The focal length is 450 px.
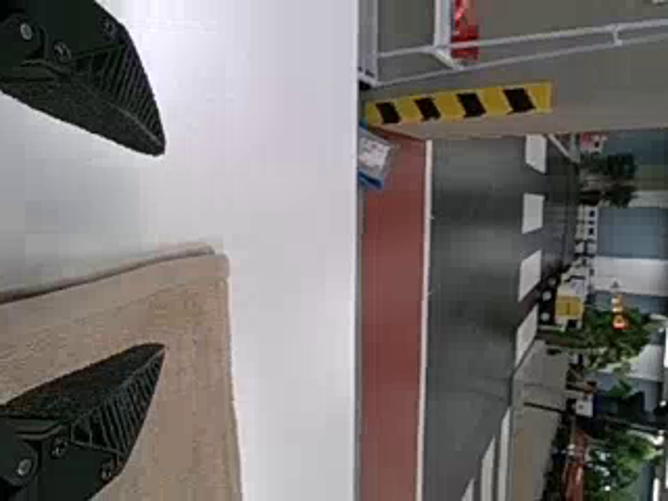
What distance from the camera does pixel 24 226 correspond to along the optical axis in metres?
0.224

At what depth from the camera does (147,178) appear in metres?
0.279

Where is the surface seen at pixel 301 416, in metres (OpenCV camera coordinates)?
(-0.030, 0.153, 0.418)

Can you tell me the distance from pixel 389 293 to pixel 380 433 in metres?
0.812

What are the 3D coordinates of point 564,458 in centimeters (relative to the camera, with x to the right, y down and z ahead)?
(583.0, 525.9, 1135.9)

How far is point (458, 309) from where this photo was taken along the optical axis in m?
3.762

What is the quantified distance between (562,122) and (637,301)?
1344.3 cm

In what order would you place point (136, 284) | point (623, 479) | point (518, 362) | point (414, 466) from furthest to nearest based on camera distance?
point (623, 479) > point (518, 362) > point (414, 466) > point (136, 284)

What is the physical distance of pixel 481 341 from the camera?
451.7 centimetres

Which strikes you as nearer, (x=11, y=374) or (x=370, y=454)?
(x=11, y=374)

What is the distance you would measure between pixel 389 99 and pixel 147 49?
1868 mm

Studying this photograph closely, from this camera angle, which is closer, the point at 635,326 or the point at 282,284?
the point at 282,284

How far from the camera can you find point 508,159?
16.676 feet

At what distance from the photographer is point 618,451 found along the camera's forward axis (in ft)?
36.629

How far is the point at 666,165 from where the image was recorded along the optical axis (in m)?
11.991

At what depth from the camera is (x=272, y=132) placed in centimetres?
36.6

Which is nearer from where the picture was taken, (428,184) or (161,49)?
(161,49)

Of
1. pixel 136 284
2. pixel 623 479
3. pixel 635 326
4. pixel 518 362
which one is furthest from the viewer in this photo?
pixel 623 479

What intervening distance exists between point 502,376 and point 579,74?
15.014 ft

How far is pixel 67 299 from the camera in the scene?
232 mm

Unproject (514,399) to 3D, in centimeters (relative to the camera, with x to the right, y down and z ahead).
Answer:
(245.0, 202.9, 612.3)

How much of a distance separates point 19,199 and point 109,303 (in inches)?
2.73

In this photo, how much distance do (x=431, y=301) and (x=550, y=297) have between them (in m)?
6.005
